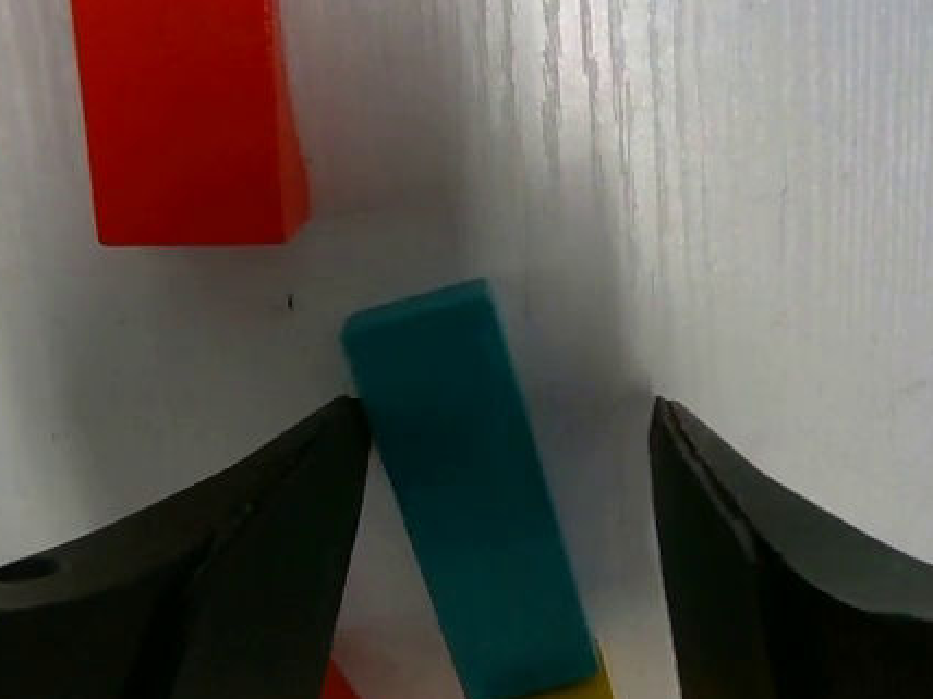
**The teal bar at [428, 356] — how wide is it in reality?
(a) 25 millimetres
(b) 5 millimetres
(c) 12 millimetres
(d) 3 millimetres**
(a)

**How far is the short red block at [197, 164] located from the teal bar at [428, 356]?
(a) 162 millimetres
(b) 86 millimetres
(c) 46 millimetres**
(c)

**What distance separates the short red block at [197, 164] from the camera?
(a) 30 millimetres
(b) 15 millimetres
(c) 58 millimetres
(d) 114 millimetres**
(d)

